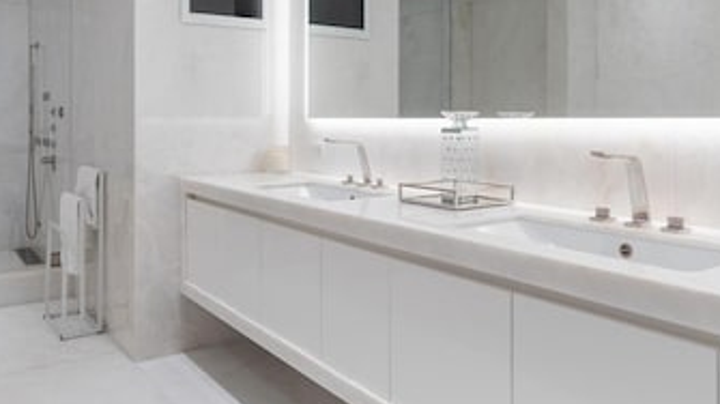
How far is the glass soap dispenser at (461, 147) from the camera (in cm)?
226.0
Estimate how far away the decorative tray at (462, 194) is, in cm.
206.6
